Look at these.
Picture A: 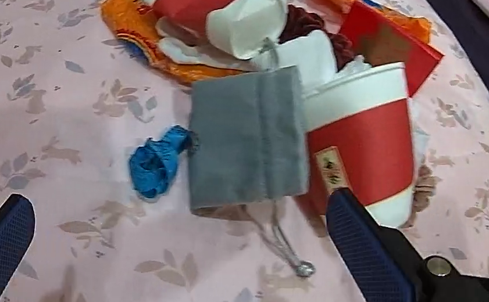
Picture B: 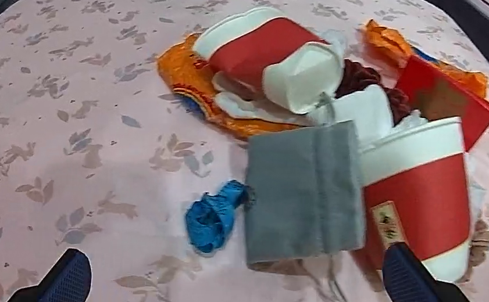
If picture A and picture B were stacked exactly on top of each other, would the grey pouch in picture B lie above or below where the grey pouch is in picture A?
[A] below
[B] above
A
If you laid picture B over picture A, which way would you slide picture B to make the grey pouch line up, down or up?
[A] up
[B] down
A
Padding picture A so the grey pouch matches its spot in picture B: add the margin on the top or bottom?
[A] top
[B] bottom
A
